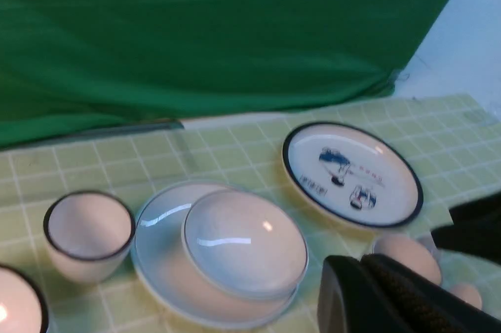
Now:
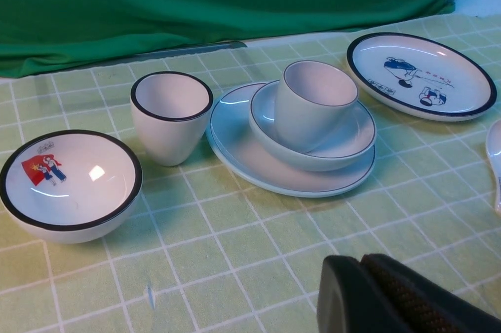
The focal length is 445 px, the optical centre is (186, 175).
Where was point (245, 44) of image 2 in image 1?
[182, 124]
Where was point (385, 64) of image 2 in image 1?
[320, 157]
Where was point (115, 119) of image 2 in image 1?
[31, 222]
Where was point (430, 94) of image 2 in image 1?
[361, 195]
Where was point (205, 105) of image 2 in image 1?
[126, 238]
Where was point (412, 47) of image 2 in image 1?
[350, 139]
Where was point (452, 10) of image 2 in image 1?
[391, 92]
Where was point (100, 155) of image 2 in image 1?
[5, 292]
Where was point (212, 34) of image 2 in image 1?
[148, 113]
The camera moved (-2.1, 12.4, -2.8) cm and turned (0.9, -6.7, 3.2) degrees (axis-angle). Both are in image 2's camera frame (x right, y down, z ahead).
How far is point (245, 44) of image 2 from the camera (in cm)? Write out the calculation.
Match in image 1: (182, 124)
Lens distortion: small
Corrected for the turn = (182, 124) rotated by (-0.9, 6.7, -3.2) degrees = (231, 130)
Disparity in y = 130 − 44 = 86 px
Pixels from centre = 130 − 175 = -45 px
Depth = (focal length × move down − pixels from centre × move ahead) ÷ disparity = (445 × 12.4 − (-45) × (-2.8)) ÷ 86 = (5518 − 126) ÷ 86 = 5392 ÷ 86 = 62.7 cm
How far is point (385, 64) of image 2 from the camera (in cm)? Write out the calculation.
Match in image 1: (320, 157)
Lens distortion: small
Corrected for the turn = (320, 157) rotated by (-0.9, 6.7, -3.2) degrees = (378, 154)
Disparity in y = 154 − 64 = 90 px
Pixels from centre = 154 − 175 = -21 px
Depth = (focal length × move down − pixels from centre × move ahead) ÷ disparity = (445 × 12.4 − (-21) × (-2.8)) ÷ 90 = (5518 − 58.8) ÷ 90 = 5459.2 ÷ 90 = 60.7 cm
